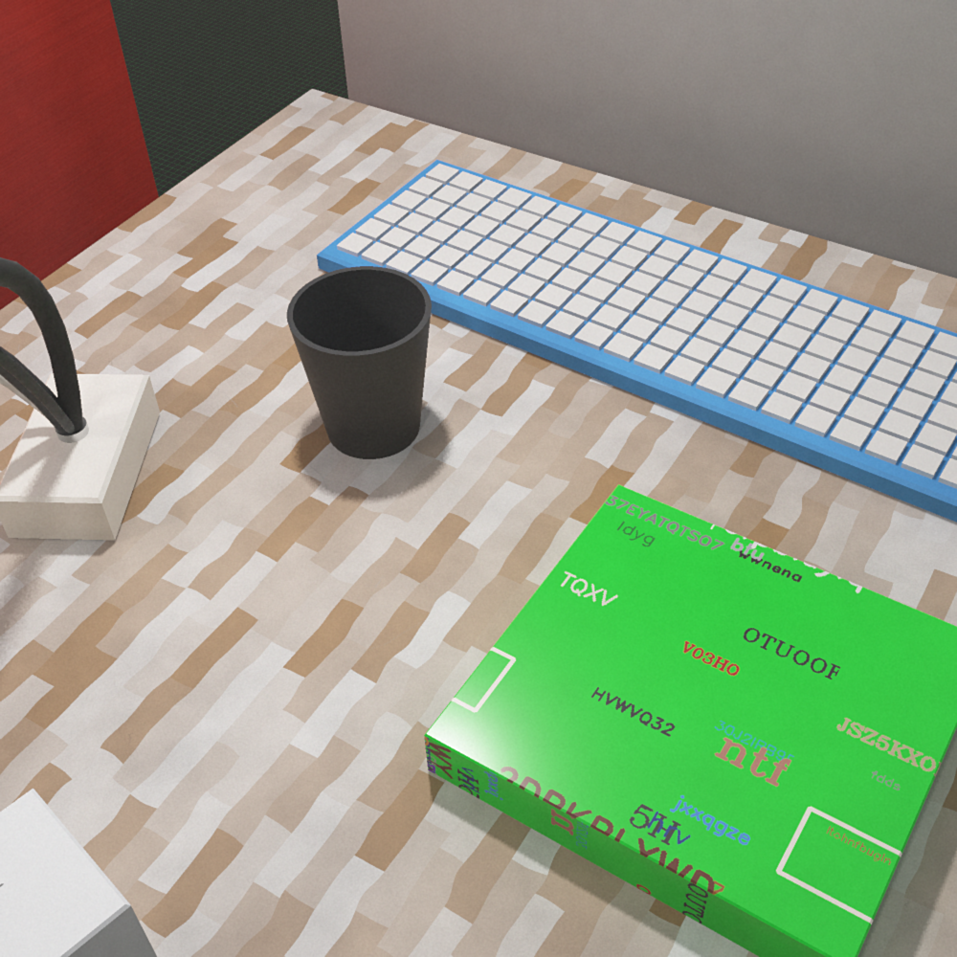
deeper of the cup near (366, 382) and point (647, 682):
the cup near (366, 382)
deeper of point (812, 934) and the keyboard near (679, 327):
the keyboard near (679, 327)
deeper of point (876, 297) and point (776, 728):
point (876, 297)
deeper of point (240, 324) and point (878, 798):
point (240, 324)
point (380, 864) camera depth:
48.6 centimetres
